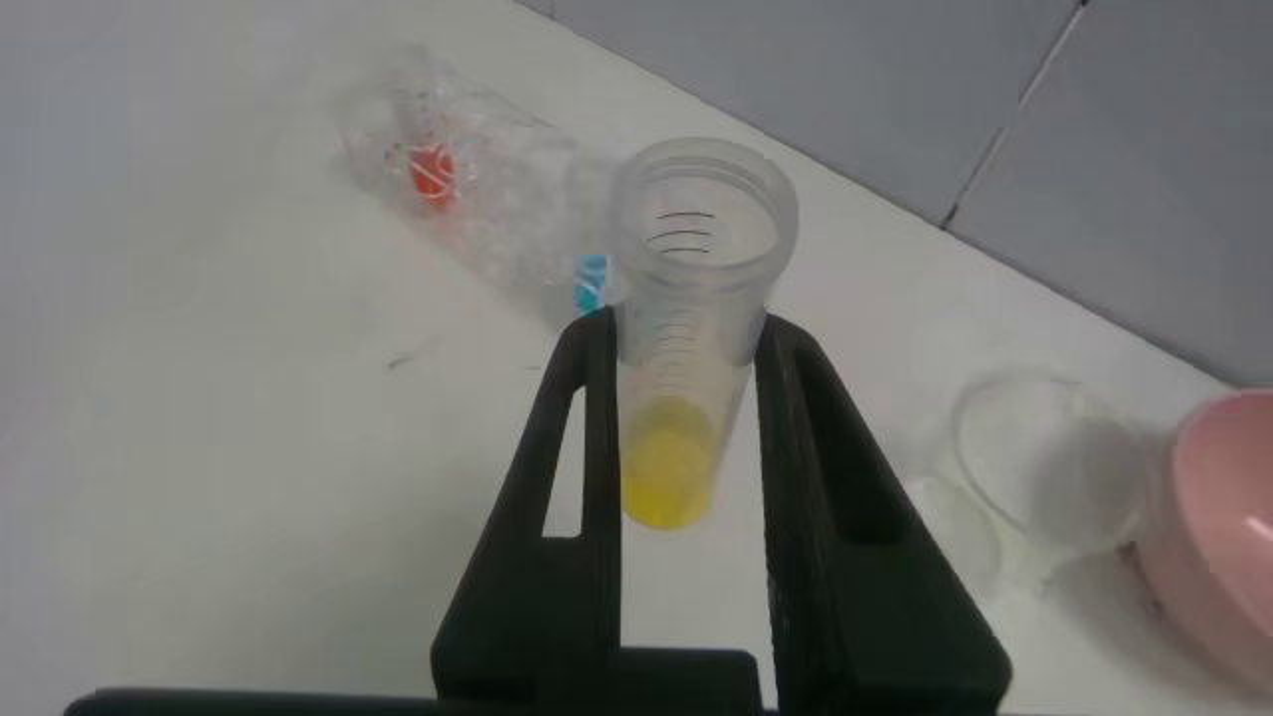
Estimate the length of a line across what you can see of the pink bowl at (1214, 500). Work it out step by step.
Actual size ≈ 11.3 cm
Opposite edges: (1205, 406), (1205, 651)
Size in the image = 651 - 406 = 245 px
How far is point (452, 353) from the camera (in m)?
0.397
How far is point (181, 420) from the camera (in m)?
0.364
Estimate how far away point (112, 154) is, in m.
0.490
